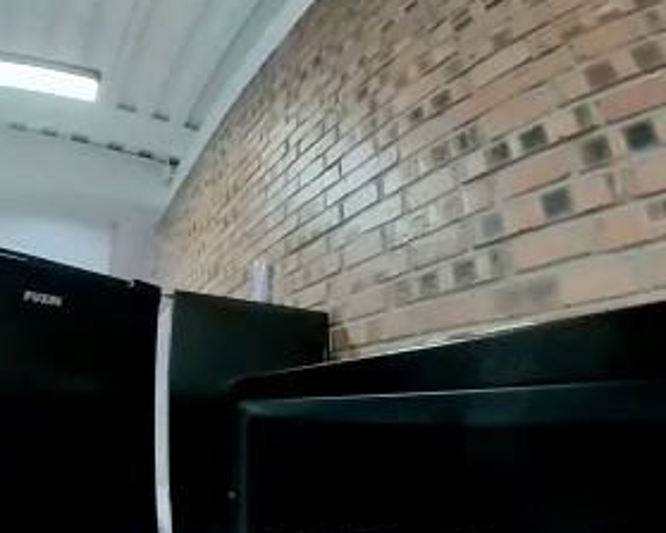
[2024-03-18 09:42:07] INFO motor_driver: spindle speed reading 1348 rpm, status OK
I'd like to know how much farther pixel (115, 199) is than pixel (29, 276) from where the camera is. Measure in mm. 2296 mm
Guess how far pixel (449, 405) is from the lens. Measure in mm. 129 mm
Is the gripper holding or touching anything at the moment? No, nothing that can be seen
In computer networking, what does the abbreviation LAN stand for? Local area network
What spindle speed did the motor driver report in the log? 1348 rpm
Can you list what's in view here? A patterned brick wall, a white ceiling with a lit lamp, several black appliances or cabinets, and a small pale cylindrical object on top of one of them.
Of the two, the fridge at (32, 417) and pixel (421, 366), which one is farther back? The fridge at (32, 417)
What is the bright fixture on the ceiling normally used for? Lighting the room
